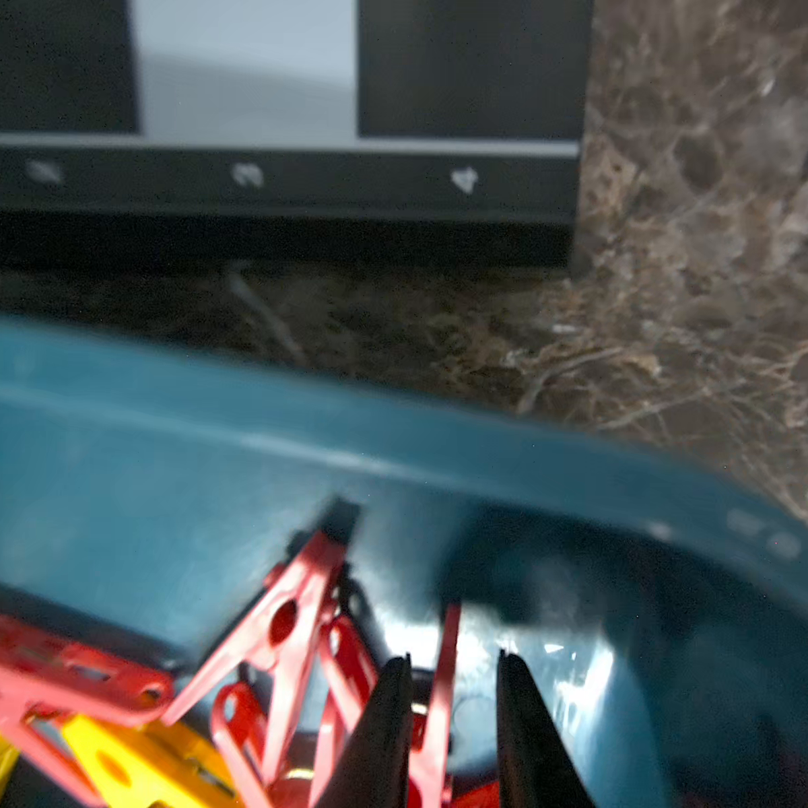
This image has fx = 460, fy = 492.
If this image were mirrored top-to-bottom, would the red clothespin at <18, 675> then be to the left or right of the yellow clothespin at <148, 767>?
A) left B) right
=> A)
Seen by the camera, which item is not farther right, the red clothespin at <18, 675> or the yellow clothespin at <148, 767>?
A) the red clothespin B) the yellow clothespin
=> A)
